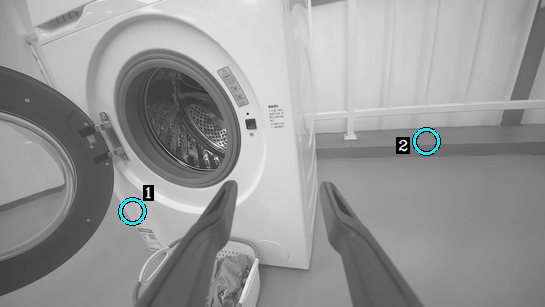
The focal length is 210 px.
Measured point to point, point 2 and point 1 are 1.396 meters apart.
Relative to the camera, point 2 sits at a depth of 1.116 meters.
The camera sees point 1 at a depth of 0.681 meters.
